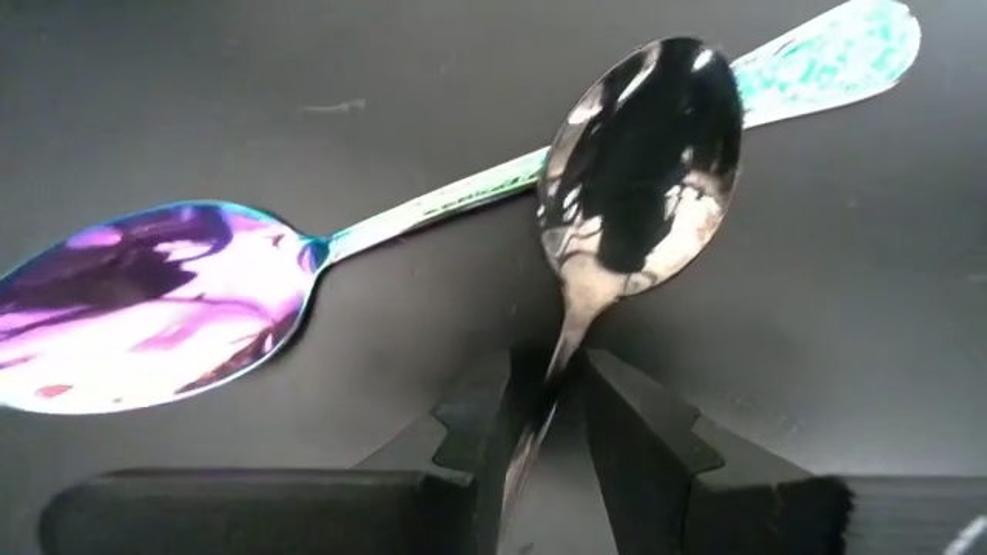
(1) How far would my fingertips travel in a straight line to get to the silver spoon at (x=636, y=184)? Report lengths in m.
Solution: about 0.044 meters
